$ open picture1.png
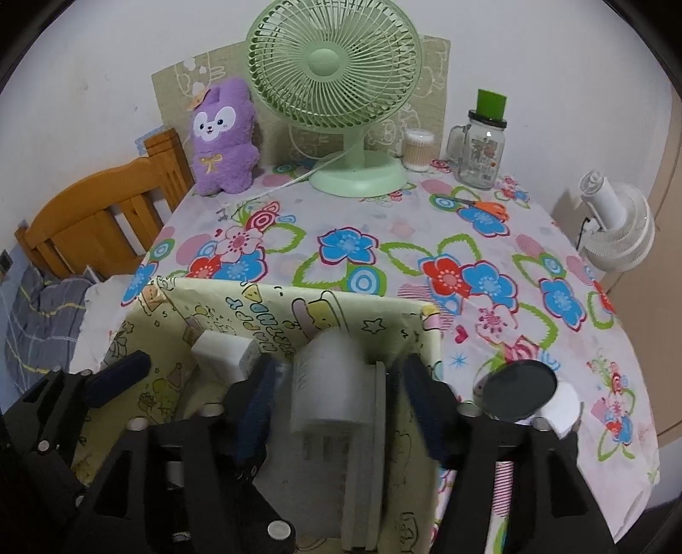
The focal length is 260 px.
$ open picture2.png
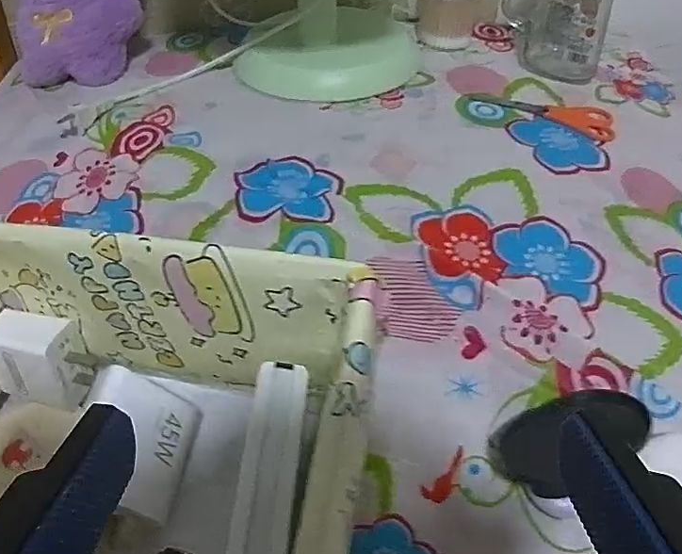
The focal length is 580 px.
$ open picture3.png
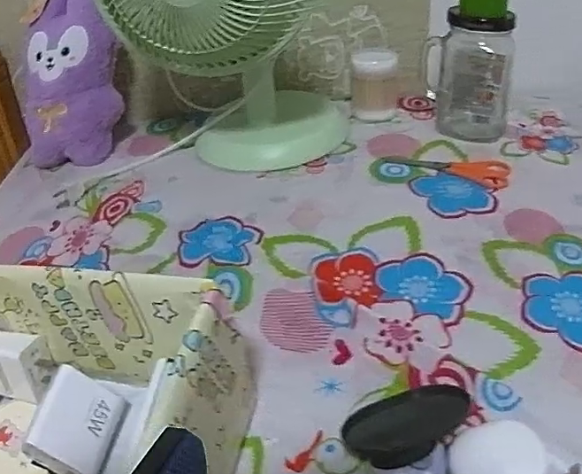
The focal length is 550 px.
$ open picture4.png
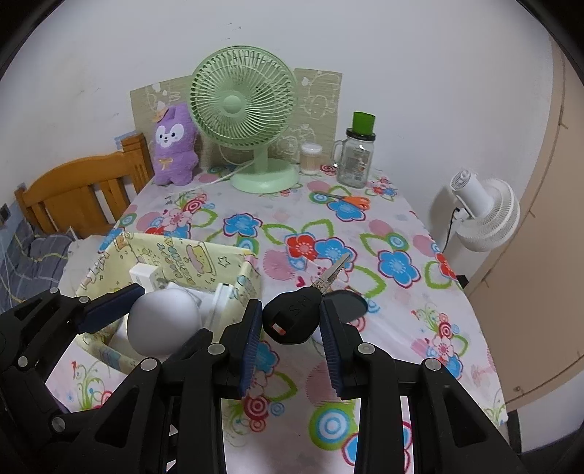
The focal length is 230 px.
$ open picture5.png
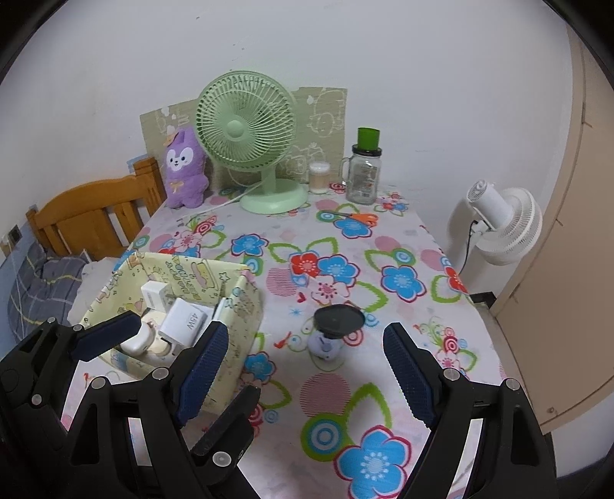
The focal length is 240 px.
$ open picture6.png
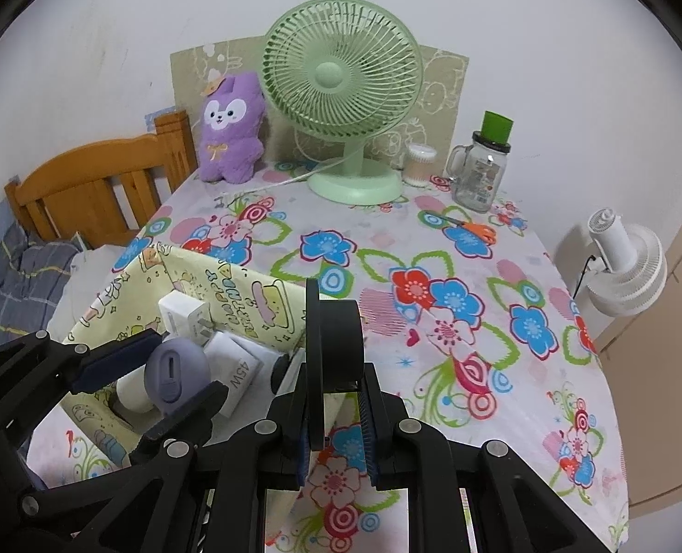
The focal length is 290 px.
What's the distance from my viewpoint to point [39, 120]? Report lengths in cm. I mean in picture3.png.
I'd say 59.3cm.
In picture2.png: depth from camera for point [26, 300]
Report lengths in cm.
I'd estimate 24.6cm.
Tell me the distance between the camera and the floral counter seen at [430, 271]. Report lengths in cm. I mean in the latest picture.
34.9cm, roughly.
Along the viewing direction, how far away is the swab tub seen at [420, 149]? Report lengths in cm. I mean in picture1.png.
Around 41.4cm.
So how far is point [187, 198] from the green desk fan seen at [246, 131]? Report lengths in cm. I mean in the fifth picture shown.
About 28.4cm.
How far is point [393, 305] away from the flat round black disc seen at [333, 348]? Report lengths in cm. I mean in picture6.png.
roughly 20.4cm
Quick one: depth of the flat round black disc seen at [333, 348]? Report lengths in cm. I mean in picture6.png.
About 10.6cm from the camera.
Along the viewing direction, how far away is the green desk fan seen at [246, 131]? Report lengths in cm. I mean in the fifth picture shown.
Estimated at 36.5cm.
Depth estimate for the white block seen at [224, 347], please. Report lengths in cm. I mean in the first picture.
I'd estimate 17.0cm.
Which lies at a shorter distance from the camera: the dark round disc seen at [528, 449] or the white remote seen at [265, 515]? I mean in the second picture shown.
The white remote is the nearer one.
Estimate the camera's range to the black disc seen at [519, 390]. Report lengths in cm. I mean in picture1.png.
I'd estimate 16.3cm.
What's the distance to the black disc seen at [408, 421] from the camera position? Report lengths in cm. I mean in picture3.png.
27.2cm, roughly.
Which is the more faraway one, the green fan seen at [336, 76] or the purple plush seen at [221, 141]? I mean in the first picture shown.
The purple plush is more distant.
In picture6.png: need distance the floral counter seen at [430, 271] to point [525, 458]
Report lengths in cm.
Roughly 24.7cm.
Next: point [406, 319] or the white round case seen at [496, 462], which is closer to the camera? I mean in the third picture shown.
It's the white round case seen at [496, 462].
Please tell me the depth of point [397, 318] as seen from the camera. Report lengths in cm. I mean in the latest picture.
Roughly 28.9cm.
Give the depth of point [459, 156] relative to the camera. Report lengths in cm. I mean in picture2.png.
40.9cm, roughly.
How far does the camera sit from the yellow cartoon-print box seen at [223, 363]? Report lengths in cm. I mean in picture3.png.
Approximately 26.9cm.
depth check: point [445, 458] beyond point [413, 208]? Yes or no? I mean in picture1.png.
No
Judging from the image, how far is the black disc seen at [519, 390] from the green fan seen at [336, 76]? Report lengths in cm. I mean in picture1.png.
Roughly 35.2cm in a straight line.
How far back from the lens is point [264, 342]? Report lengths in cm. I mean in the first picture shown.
Around 17.8cm.
